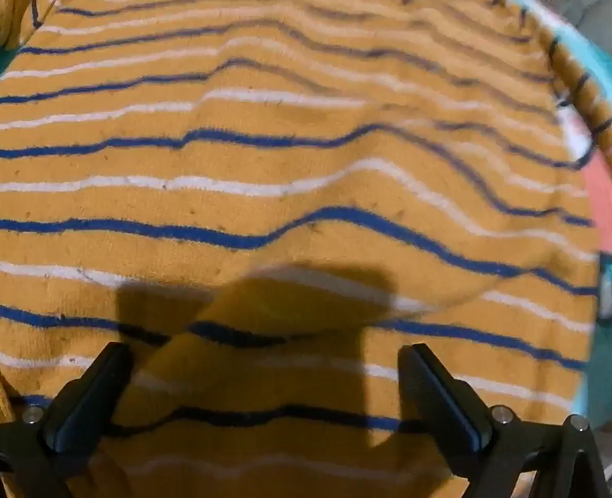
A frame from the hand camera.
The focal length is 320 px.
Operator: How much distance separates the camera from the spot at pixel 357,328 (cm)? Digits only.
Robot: 11.0
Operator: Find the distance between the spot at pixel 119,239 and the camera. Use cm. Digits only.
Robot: 10.1
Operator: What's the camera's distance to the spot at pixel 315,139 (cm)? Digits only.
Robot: 12.7
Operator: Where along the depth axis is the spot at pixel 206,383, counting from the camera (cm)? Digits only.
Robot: 9.6
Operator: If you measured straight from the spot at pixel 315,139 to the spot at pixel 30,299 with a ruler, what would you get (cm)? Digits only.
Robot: 13.4
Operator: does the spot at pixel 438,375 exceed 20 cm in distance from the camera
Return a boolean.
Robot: false
